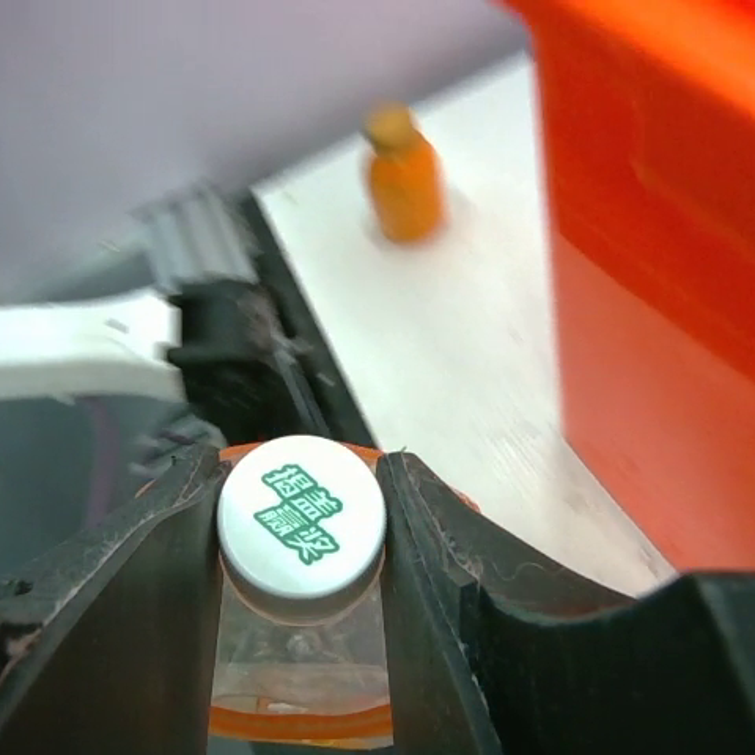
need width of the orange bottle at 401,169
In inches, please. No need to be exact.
about 2 in
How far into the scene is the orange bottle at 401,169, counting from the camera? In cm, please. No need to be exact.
about 55 cm
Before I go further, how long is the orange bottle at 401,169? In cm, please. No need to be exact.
about 12 cm
